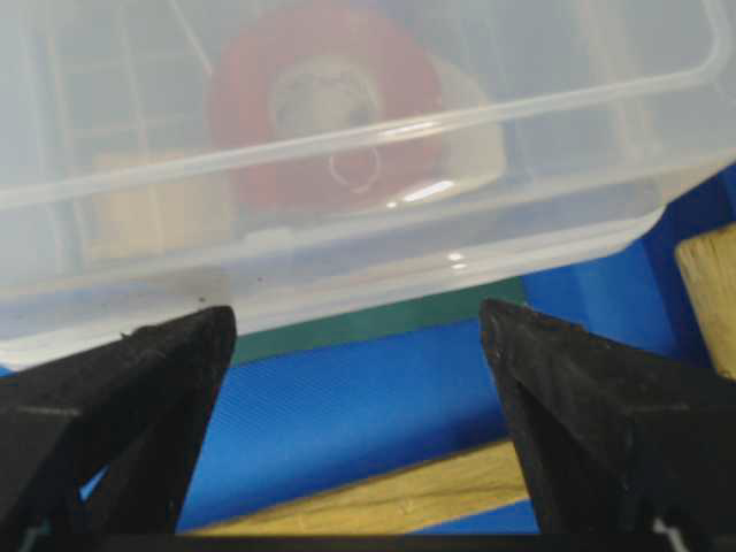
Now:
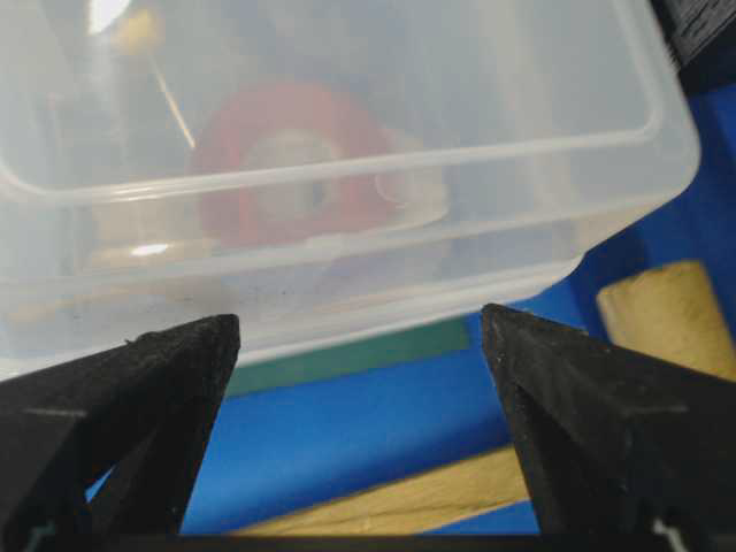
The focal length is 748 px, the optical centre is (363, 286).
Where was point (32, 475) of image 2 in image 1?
on the gripper
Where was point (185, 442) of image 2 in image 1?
on the gripper
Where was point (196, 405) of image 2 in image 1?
on the gripper
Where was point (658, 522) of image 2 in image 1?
on the gripper
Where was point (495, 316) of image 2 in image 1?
on the gripper
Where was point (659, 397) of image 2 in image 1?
on the gripper
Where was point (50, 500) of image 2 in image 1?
on the gripper
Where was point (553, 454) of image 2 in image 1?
on the gripper
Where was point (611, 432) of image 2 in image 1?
on the gripper
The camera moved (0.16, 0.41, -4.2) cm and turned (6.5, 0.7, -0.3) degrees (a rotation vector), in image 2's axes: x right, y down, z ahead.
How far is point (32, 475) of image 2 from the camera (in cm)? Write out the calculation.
Same point in image 1: it moves with the camera, so can't triangulate
Depth ≈ 7.8 cm
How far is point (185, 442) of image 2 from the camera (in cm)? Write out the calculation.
Same point in image 1: it moves with the camera, so can't triangulate
Depth ≈ 12.7 cm
